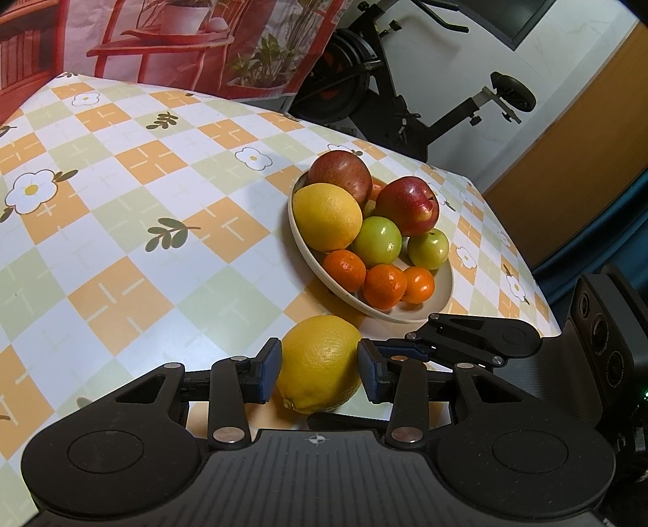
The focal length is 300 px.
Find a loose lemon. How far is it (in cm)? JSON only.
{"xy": [320, 369], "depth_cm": 14.7}
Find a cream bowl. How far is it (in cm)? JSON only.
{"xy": [444, 284], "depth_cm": 30.5}
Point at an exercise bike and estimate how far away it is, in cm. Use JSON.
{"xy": [400, 102], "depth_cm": 101.0}
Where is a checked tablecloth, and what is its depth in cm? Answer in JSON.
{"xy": [122, 227], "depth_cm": 19.5}
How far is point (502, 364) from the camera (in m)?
0.16
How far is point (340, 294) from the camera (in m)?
0.23
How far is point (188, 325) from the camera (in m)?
0.18
